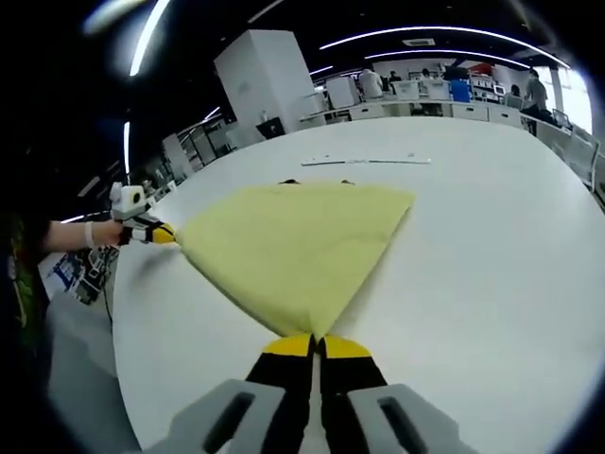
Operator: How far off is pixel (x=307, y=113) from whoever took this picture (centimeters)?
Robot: 229.1
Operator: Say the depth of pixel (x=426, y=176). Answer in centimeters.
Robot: 26.1
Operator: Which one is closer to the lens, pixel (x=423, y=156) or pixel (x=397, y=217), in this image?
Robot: pixel (x=397, y=217)
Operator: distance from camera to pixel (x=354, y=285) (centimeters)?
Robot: 14.1
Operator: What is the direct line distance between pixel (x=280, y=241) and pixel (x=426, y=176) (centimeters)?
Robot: 23.9
